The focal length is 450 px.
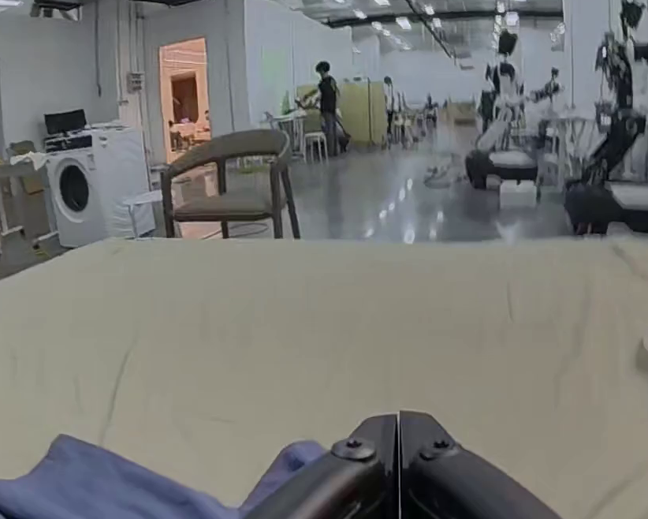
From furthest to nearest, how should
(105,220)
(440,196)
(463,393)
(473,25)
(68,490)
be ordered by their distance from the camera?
(473,25), (440,196), (105,220), (463,393), (68,490)

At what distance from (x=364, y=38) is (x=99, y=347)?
7994mm

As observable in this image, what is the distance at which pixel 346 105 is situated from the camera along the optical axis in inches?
295.03

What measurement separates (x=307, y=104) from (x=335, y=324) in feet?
23.827

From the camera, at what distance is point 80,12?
7.008m

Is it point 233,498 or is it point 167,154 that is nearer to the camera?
point 233,498

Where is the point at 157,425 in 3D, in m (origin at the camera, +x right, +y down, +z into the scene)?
(-0.227, 0.220, 0.555)

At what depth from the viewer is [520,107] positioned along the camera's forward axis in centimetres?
378.2

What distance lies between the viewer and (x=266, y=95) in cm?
765.5

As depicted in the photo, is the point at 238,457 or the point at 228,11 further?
the point at 228,11

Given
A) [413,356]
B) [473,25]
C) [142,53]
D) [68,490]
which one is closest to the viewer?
[68,490]

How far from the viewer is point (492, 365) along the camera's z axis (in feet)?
2.009

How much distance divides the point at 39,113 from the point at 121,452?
8.167 metres

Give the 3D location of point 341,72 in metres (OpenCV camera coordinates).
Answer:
(0.253, -3.475, 7.918)

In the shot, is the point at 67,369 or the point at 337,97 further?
the point at 337,97

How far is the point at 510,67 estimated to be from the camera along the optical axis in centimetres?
367.3

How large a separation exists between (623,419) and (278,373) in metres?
0.479

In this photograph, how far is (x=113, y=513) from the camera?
403 mm

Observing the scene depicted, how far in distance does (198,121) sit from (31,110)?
311.9 cm

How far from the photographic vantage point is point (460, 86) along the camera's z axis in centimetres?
716.4

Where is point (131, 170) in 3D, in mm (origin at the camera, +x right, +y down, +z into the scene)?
(-1502, -646, 3245)

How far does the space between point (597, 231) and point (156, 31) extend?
836.0 centimetres

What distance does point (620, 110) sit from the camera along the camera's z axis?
2.250 m
